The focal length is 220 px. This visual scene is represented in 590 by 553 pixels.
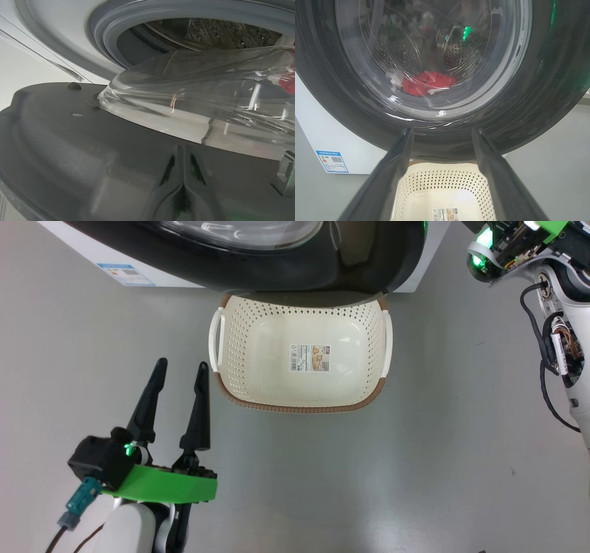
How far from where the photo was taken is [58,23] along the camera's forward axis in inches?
10.52

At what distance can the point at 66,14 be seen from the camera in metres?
0.24

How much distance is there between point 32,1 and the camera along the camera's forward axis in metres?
0.23

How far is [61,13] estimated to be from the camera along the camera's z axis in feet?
0.78
